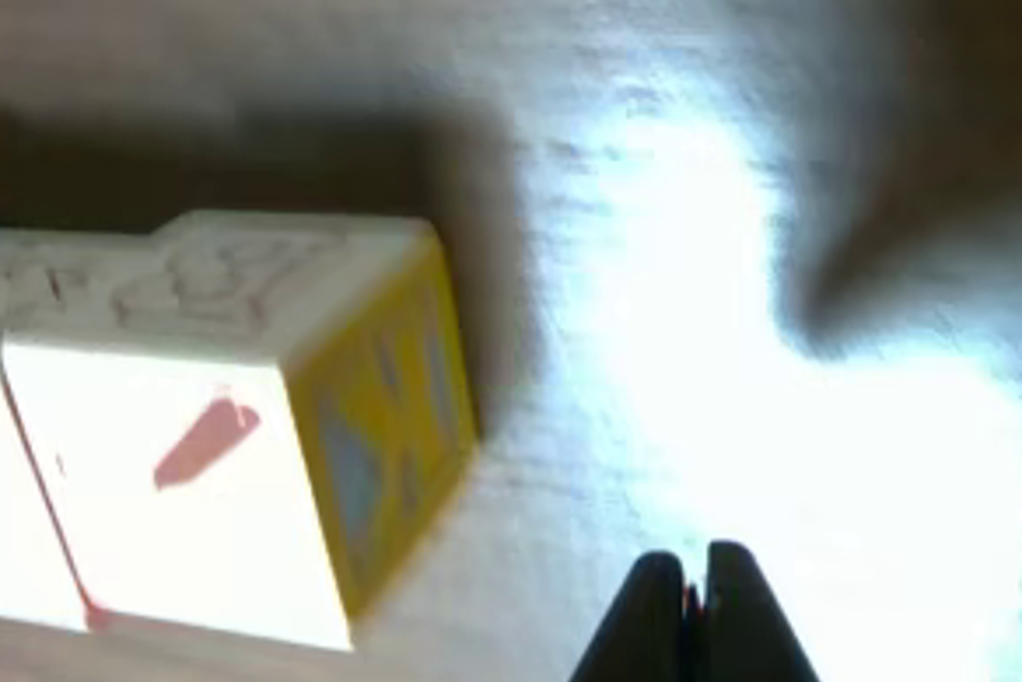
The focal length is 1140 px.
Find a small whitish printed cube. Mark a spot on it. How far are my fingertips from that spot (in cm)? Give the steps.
Where the fingertips would meet: at (670, 643), depth ≈ 9.5 cm
Small whitish printed cube: at (243, 403), depth ≈ 9.7 cm
Ahead = object depth − fingertip depth = 9.7 − 9.5 = 0.2 cm
Right of the fingertips ≈ -3.6 cm
Down from the fingertips ≈ -2.0 cm
Total distance = √(ahead² + right² + down²) = √(0.2² + (-3.6)² + (-2.0)²) = 4.1 cm
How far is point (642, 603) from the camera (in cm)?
8.3
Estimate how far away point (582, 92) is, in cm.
10.6
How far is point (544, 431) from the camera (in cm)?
12.4
